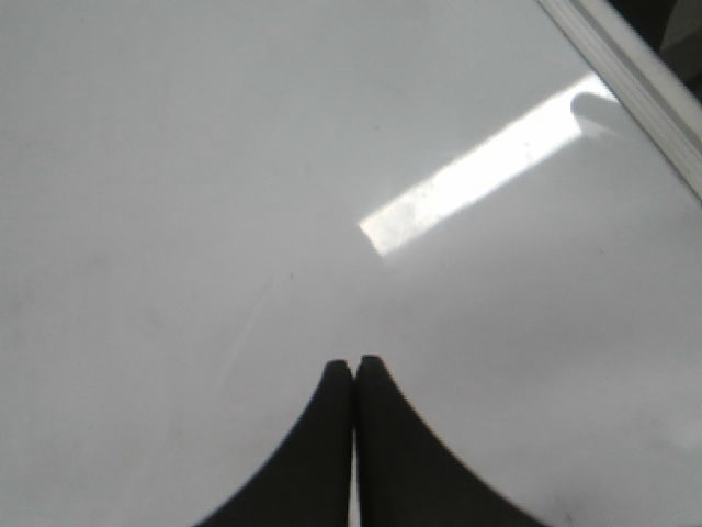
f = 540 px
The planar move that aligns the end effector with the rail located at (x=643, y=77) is 12 cm to the right and 6 cm up.
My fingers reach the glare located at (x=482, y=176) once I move 6 cm to the right, 2 cm up and 14 cm forward.
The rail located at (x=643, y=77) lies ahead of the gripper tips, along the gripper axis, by 14 cm.
